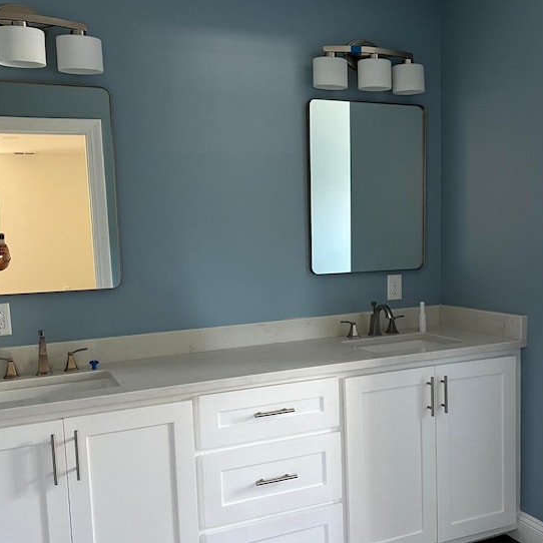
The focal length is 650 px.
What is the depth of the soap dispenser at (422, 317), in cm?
299.2
